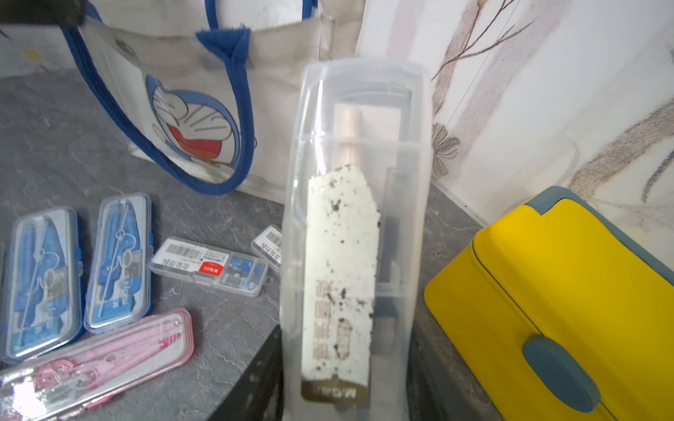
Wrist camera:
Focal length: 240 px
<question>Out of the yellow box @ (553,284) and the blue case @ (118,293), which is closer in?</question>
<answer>the yellow box</answer>
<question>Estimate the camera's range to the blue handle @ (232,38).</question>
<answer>~17.1 centimetres</answer>
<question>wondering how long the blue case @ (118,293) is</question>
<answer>~15.9 centimetres</answer>
